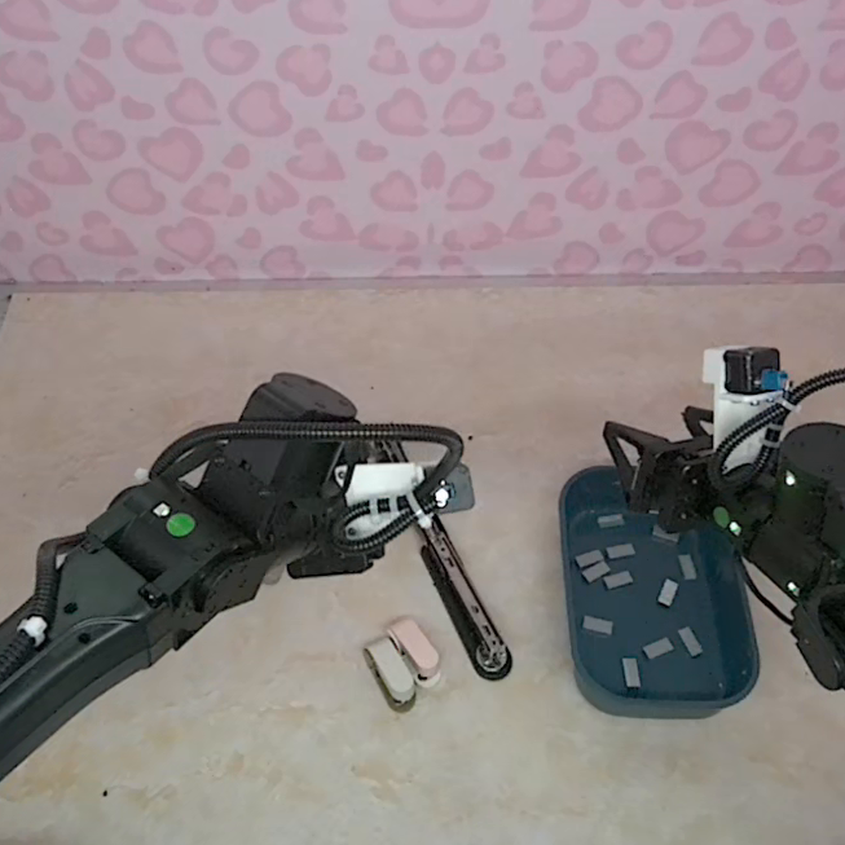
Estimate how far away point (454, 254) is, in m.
1.241
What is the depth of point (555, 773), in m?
0.854
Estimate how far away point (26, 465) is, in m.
1.067
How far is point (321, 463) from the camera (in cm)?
58.6
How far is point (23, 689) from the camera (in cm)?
46.0
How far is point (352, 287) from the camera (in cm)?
123.0
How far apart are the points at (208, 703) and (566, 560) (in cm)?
35.8
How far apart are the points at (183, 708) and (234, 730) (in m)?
0.052
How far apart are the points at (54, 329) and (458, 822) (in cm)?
74.1
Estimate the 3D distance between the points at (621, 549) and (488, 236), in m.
0.439
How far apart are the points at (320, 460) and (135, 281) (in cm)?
76.4
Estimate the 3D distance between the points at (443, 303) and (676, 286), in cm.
30.3
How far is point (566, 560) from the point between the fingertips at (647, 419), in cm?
18.2
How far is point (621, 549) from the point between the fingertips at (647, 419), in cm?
22.0
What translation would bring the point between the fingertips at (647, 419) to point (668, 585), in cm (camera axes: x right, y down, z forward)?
6.1, 17.2, 14.9
